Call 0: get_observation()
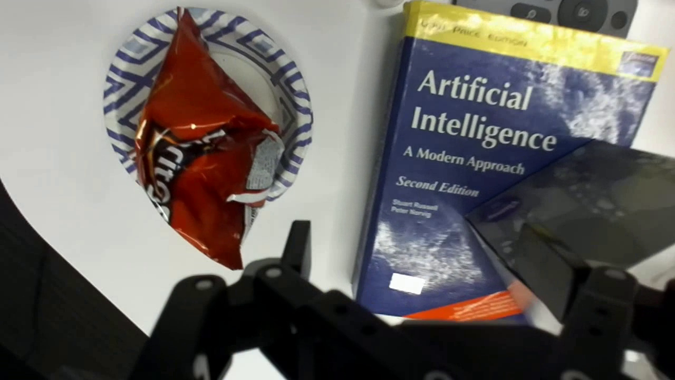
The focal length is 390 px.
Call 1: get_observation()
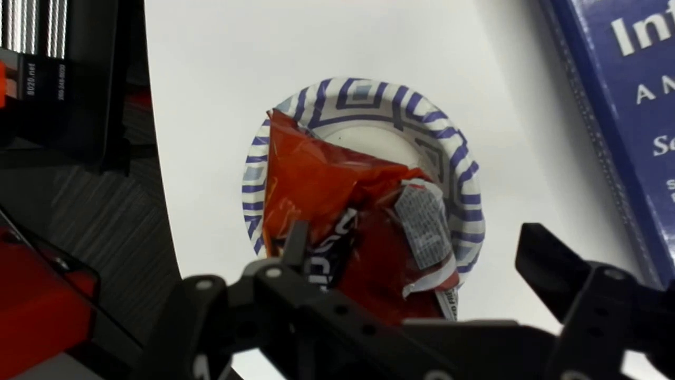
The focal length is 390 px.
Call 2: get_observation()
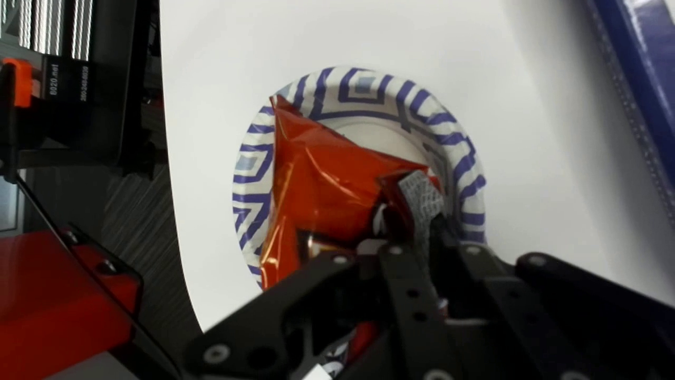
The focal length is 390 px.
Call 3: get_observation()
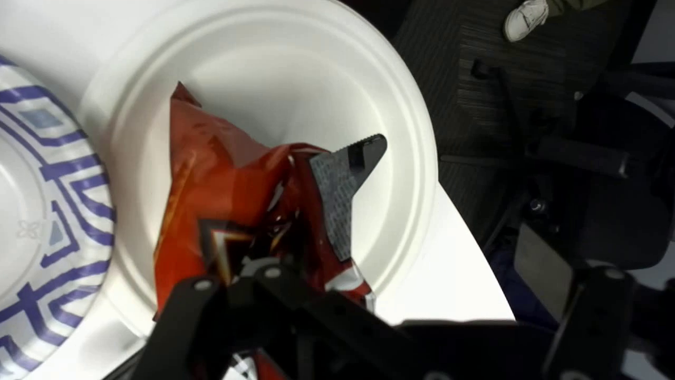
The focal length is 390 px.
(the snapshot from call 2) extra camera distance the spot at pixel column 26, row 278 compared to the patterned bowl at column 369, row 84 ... 126.2cm.
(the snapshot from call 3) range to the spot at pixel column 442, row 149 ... 126.6cm.
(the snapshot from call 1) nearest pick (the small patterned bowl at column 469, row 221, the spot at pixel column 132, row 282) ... The small patterned bowl at column 469, row 221.
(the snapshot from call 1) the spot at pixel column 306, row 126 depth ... 24.6cm.
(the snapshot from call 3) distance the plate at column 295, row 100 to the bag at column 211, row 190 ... 11.4cm.
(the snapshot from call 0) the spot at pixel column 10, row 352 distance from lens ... 120.6cm.
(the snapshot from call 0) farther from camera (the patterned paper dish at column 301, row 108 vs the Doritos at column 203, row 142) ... The patterned paper dish.
